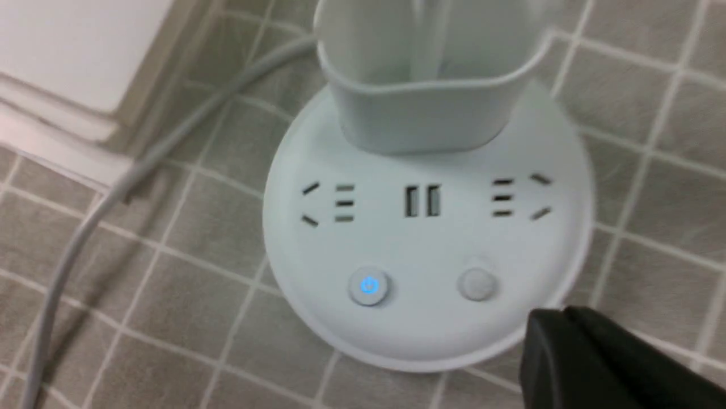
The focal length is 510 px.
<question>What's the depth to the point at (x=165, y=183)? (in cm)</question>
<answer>26.1</answer>
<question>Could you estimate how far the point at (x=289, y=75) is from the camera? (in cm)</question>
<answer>26.6</answer>
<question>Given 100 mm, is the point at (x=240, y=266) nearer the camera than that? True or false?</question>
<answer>False</answer>
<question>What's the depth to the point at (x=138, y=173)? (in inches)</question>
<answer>10.2</answer>
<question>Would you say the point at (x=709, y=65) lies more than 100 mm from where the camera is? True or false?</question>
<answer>True</answer>
